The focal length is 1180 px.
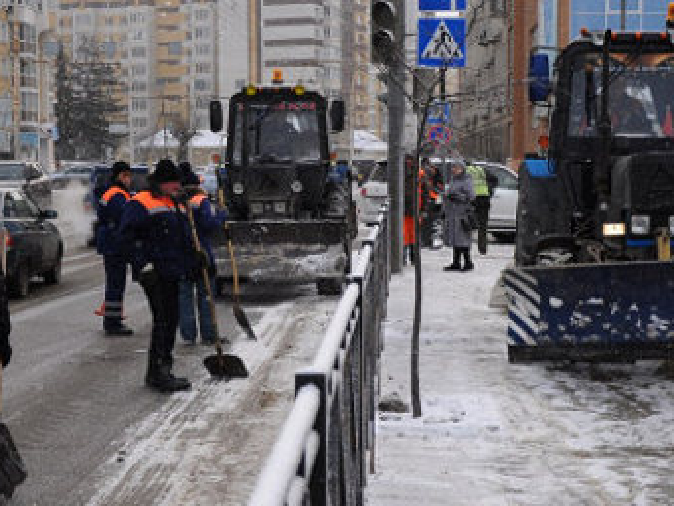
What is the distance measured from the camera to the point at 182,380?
8.92 m

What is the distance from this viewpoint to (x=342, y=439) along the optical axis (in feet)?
13.2

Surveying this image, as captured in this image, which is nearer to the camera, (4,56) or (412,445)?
(412,445)

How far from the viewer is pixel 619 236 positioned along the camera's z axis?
935 cm

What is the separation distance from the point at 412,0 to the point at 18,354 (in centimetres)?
1020

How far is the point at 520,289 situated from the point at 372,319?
5.46 ft

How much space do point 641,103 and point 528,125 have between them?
42.5 meters

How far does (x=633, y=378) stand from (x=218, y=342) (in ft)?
10.8

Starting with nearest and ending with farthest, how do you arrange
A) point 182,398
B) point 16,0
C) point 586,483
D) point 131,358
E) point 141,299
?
1. point 586,483
2. point 182,398
3. point 131,358
4. point 141,299
5. point 16,0

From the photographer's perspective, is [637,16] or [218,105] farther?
[637,16]

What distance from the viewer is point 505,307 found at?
13.0 metres

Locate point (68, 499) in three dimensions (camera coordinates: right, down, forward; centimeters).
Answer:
(-137, 125, 606)

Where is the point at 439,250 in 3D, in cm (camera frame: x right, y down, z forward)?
(196, -6, 2234)

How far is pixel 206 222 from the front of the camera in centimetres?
1076

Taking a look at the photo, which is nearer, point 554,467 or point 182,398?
point 554,467

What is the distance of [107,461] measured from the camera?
6.78m

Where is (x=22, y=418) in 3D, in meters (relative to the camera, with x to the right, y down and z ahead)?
(-2.11, 1.11, 8.00)

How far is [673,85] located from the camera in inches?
399

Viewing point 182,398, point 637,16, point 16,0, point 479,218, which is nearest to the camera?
point 182,398

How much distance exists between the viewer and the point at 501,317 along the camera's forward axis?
12.6 meters

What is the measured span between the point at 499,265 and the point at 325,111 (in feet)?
12.6

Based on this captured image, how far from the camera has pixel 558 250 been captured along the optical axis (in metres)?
10.5

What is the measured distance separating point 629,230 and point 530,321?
4.71 ft
